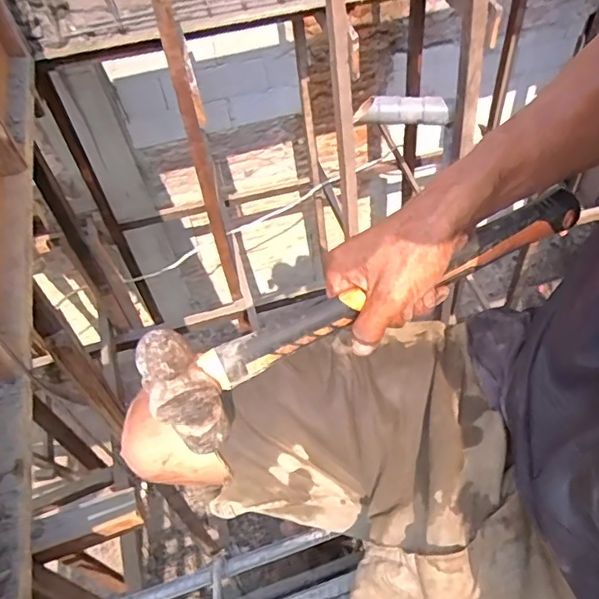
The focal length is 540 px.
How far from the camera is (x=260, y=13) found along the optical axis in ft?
6.21

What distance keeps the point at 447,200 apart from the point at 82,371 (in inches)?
58.01

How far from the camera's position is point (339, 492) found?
1.526 feet

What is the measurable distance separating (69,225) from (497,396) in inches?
73.37

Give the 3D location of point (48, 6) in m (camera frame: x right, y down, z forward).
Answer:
(-0.732, -0.862, 1.691)

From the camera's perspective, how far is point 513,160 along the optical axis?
37.4 cm

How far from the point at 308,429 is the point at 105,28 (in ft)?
5.75

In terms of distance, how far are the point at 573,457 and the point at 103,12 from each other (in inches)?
76.23

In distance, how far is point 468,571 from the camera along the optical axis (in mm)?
346

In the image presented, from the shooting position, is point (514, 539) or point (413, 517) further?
point (413, 517)

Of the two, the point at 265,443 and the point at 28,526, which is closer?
the point at 265,443

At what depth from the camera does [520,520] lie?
1.171ft

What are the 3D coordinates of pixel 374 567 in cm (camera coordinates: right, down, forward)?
(5.7, 20.1, 39.9)

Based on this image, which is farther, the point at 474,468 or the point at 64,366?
the point at 64,366

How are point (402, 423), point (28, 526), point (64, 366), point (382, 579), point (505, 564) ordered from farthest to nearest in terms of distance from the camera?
1. point (64, 366)
2. point (28, 526)
3. point (402, 423)
4. point (382, 579)
5. point (505, 564)

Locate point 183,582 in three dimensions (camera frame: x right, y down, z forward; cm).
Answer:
(-10.1, 25.0, 48.5)

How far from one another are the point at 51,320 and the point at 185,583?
1.15m

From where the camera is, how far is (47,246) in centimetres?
270.0

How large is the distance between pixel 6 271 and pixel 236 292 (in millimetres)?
1365

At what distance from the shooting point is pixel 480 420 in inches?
16.37

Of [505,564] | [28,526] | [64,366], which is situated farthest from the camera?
[64,366]

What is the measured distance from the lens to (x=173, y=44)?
1632mm

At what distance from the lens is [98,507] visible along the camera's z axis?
893 millimetres
